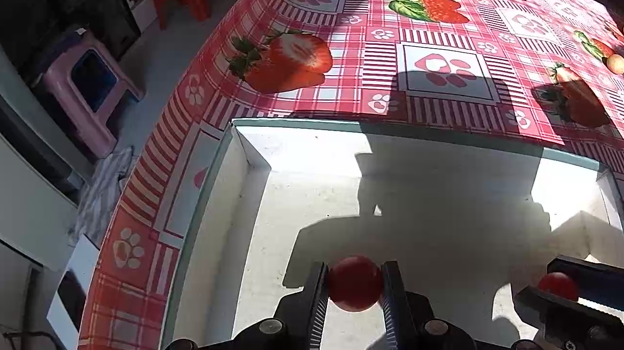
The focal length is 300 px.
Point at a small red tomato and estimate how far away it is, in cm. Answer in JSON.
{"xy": [356, 283], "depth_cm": 10.8}
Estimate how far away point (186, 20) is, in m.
1.37
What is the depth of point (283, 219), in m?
0.14
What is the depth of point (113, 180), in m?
0.80
